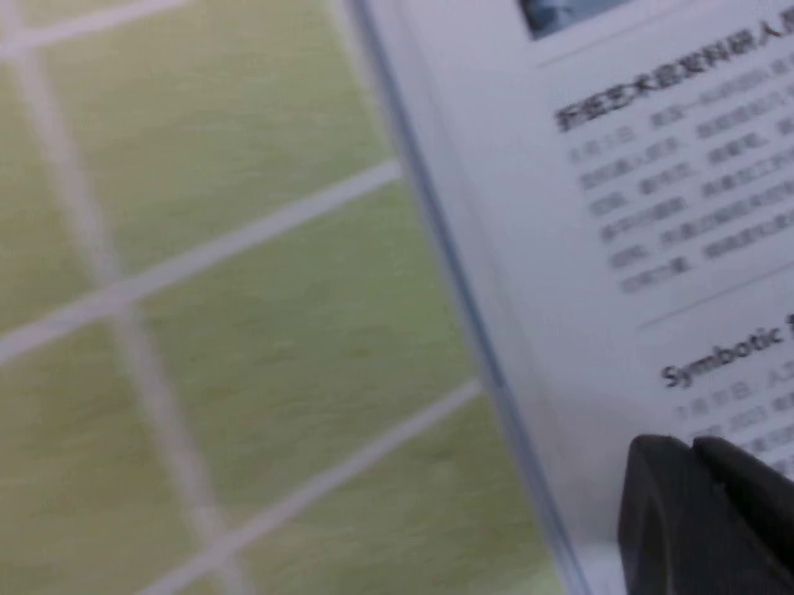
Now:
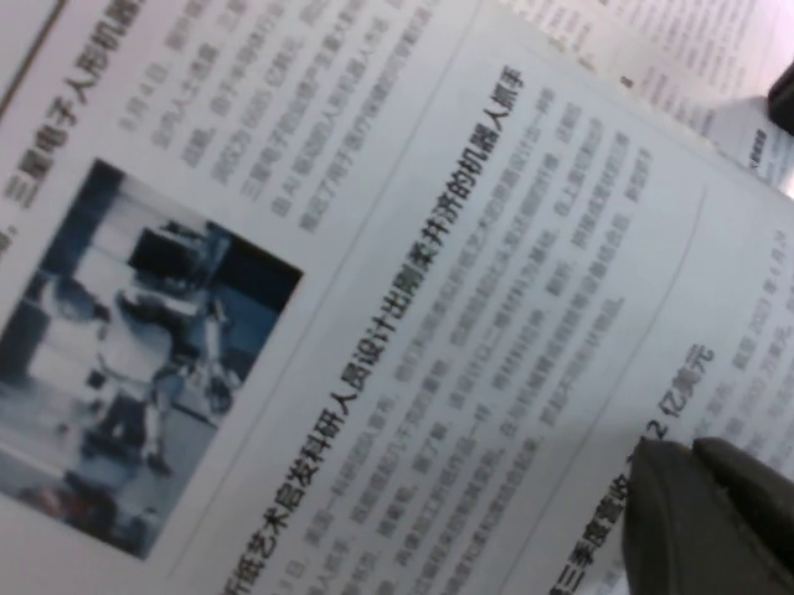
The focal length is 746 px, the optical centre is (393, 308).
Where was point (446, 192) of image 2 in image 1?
out of view
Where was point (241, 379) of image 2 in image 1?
out of view
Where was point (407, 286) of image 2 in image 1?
out of view
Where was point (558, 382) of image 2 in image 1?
out of view
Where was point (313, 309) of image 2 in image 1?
out of view
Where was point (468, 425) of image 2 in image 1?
out of view
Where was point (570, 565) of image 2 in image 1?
out of view
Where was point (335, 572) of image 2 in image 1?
out of view
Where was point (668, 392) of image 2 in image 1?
out of view
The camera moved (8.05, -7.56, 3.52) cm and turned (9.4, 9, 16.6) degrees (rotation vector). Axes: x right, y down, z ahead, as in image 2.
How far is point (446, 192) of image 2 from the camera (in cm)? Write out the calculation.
Same point in image 1: out of view, so can't triangulate
Depth by eye ≈ 11.1 cm
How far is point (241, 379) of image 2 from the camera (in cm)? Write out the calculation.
Same point in image 1: out of view, so can't triangulate
Depth by eye ≈ 10.7 cm
